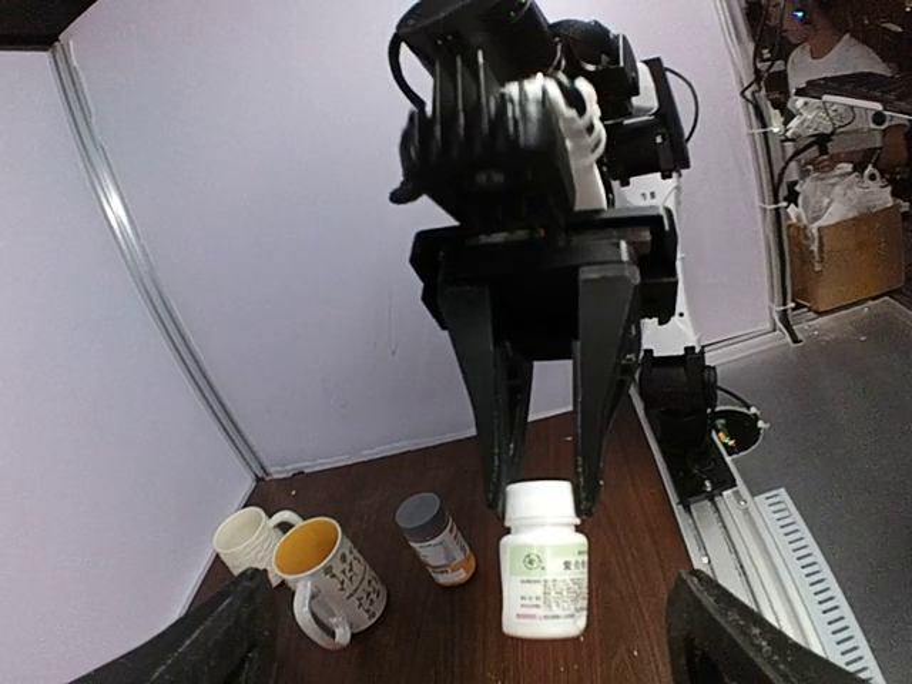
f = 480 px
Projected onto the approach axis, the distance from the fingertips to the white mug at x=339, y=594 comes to 24 centimetres.
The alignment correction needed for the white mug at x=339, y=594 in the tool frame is 14 centimetres left and 32 centimetres down.
